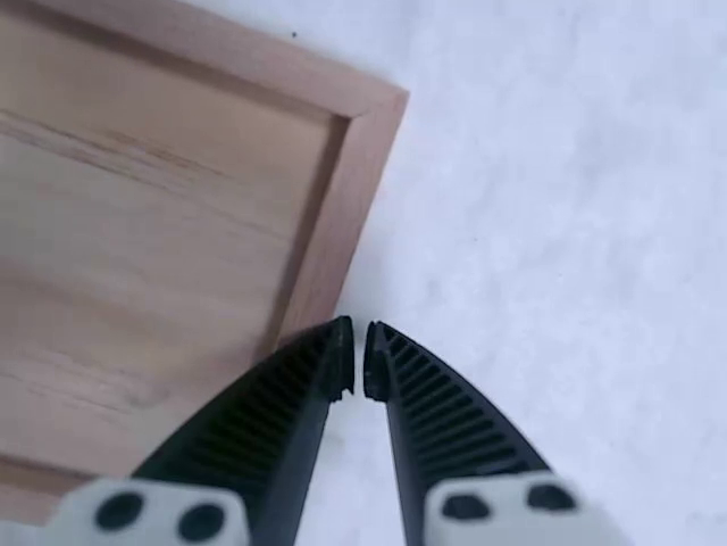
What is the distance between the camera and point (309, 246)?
14.1cm

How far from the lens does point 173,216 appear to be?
5.36 inches

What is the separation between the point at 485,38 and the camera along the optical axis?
0.13 m

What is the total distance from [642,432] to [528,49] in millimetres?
116

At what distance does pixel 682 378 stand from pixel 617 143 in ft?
0.24

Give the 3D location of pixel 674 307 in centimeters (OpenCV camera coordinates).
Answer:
(8.5, 1.0, 14.8)

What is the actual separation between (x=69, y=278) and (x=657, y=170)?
16.1 cm

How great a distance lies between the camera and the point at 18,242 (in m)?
0.14

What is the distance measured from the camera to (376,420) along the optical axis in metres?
0.15

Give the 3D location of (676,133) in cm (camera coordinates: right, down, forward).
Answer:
(7.9, -3.7, 13.7)

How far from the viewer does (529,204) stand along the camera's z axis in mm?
137

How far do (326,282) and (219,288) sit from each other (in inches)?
1.16

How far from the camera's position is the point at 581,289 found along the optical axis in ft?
0.47

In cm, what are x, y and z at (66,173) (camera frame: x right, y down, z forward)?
(-8.0, -2.6, 13.2)

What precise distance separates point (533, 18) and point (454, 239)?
0.191 ft

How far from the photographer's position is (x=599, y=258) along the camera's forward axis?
0.467 feet

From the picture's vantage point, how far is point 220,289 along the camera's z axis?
0.14 m
